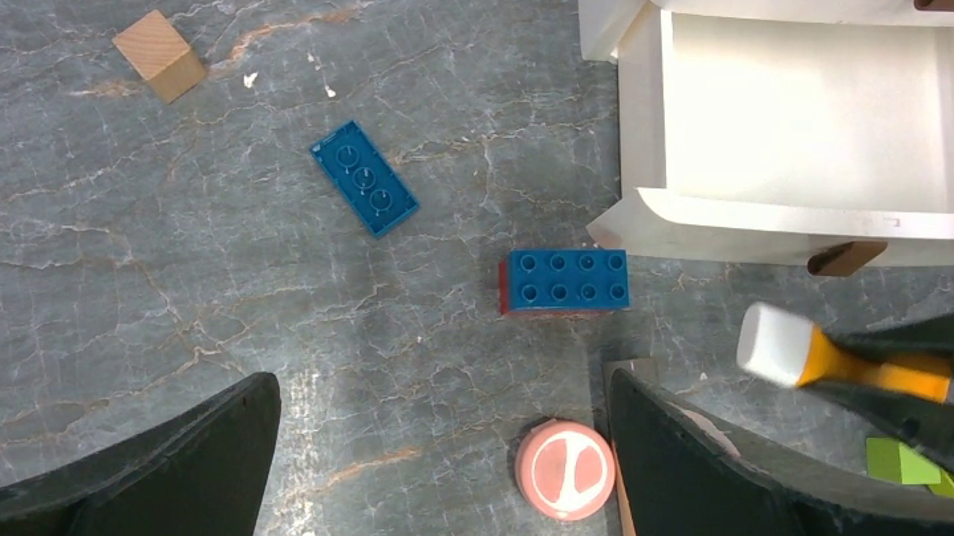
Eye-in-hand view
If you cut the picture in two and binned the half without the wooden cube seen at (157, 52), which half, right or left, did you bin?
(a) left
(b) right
(b) right
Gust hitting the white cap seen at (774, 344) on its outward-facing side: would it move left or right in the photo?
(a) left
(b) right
(a) left
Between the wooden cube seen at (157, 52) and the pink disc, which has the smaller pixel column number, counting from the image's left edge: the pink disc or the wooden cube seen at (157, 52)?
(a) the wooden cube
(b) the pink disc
(a) the wooden cube
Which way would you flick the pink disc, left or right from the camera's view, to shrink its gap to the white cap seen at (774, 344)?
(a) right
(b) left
(a) right
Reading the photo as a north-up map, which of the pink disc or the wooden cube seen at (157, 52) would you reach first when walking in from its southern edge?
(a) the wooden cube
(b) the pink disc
(b) the pink disc
